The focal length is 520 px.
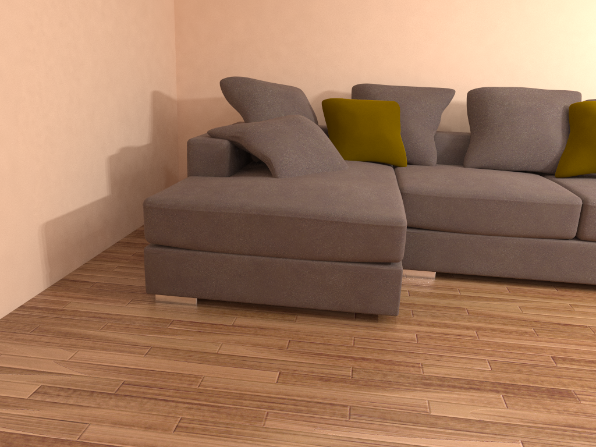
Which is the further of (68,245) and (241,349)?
(68,245)

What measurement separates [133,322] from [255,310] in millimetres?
585

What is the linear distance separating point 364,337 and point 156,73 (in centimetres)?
272

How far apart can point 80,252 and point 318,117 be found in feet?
7.21

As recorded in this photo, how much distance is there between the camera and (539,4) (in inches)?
153

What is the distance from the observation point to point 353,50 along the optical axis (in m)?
4.14

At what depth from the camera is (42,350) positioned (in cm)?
216

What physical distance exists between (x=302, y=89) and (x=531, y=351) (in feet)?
9.11

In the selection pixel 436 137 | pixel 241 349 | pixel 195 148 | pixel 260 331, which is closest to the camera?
pixel 241 349

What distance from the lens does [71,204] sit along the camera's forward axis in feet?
9.64

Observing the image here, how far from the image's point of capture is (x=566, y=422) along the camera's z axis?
1825 mm

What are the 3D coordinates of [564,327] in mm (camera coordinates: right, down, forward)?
(1306, 509, 2531)

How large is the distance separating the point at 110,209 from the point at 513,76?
3164 millimetres

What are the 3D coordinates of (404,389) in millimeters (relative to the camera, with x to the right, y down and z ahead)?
(407, 637, 1979)

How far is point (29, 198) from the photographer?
2559 millimetres

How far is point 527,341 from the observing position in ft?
7.80

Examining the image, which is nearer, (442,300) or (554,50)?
(442,300)

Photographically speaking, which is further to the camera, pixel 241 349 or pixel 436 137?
pixel 436 137

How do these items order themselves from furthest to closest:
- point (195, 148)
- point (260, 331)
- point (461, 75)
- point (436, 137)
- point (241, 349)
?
point (461, 75) > point (436, 137) > point (195, 148) > point (260, 331) > point (241, 349)

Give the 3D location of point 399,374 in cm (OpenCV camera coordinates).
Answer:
(41, 61, 208)

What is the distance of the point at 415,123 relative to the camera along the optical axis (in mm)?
3673

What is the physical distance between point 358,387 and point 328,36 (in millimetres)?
3027

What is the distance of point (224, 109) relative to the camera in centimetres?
441
